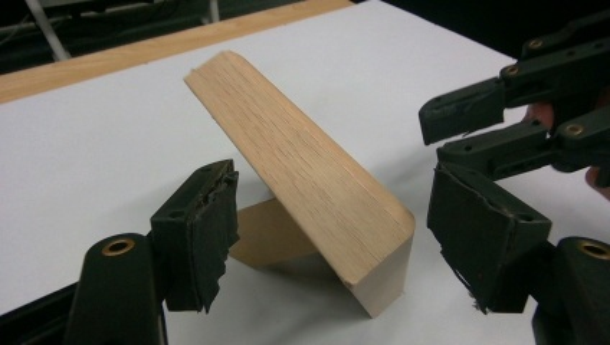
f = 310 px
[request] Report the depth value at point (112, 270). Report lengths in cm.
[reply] It's 5.9 centimeters away.
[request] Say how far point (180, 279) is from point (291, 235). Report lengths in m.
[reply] 0.098 meters
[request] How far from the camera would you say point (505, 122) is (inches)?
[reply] Roughly 13.0 inches from the viewpoint.
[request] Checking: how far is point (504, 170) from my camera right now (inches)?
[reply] Estimated at 5.1 inches.
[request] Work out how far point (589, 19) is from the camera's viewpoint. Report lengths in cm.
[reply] 14.8 centimeters or so.
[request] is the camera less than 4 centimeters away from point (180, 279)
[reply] no
